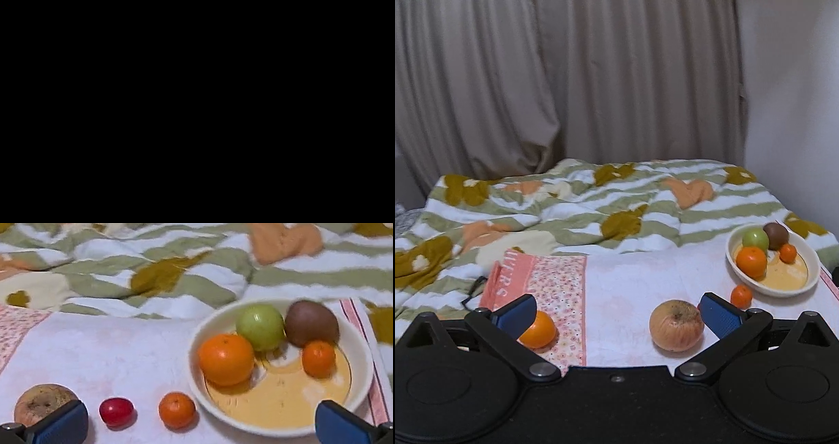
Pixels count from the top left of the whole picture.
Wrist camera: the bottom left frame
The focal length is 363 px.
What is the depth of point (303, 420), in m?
0.34
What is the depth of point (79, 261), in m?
1.03
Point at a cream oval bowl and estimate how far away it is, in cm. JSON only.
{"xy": [359, 379], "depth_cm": 34.6}
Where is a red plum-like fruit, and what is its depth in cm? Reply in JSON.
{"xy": [117, 412], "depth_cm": 34.8}
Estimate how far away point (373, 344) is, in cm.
40.5
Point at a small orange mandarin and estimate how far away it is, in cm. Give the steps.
Location: (178, 409)
Edges: (158, 411), (195, 411)
Size in the image = 195 − 158 = 37 px
Actual size ≈ 3.6 cm
Distance from the camera = focal length × actual size ÷ size in the image = 363 × 3.6 ÷ 37 = 35.3 cm
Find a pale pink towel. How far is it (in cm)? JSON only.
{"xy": [147, 360], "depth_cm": 42.7}
